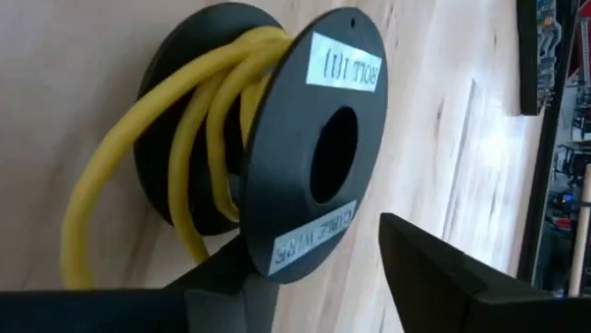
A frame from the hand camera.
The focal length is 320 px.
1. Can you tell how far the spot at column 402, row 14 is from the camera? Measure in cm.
Approx. 17.7 cm.
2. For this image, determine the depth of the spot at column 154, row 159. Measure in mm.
Approx. 80 mm.
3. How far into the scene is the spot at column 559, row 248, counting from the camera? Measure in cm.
Approx. 213.9 cm.
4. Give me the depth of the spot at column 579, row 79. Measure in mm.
Approx. 2945 mm.
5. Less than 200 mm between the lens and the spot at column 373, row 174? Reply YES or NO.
YES.
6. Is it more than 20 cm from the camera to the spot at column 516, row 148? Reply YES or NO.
YES.
